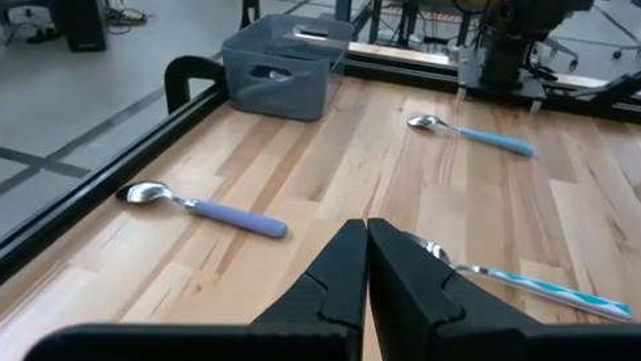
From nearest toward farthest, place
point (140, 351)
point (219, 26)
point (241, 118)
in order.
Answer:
point (140, 351)
point (241, 118)
point (219, 26)

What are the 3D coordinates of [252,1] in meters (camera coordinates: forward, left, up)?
(3.429, 0.557, 1.459)

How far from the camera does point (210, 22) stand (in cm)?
403.0

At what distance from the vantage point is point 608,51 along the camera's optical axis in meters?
3.524

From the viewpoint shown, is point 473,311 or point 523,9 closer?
point 473,311

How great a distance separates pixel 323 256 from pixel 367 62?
64.7 cm

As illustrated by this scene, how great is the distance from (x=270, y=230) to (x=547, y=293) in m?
0.222

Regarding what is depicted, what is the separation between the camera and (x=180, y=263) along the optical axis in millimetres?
331

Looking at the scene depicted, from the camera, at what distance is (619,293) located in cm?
32.8

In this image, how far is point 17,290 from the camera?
0.302 metres

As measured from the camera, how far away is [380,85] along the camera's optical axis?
0.656m

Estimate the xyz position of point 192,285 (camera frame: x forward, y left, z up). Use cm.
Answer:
(31.5, 9.4, -7.6)

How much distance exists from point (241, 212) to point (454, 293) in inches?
12.58

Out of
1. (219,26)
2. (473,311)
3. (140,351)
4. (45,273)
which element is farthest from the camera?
(219,26)

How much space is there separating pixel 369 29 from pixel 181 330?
294.0cm

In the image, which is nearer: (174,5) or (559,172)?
(559,172)

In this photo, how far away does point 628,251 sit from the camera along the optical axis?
1.211 feet

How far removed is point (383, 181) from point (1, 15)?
426.6 cm

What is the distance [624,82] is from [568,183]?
0.792 ft

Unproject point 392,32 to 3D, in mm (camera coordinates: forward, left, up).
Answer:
(2964, -512, 1052)

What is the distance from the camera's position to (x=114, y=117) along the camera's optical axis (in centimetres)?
239.4

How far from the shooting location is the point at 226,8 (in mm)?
4530

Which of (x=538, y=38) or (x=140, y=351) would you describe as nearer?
(x=140, y=351)
